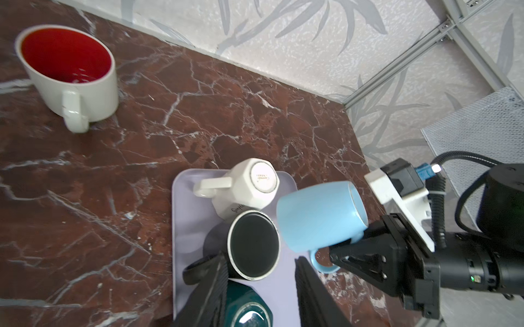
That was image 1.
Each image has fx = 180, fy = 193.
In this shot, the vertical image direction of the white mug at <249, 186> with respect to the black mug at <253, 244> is up.
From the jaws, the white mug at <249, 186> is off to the left as seen in the photo.
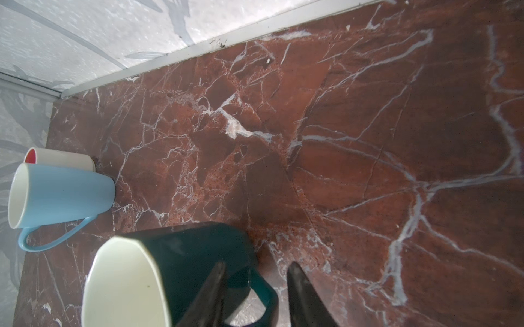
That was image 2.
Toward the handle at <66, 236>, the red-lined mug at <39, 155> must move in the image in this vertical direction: down.
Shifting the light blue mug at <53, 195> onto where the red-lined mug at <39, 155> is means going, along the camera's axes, 8.6 centimetres to the left, 5.2 centimetres up and 5.7 centimetres forward.
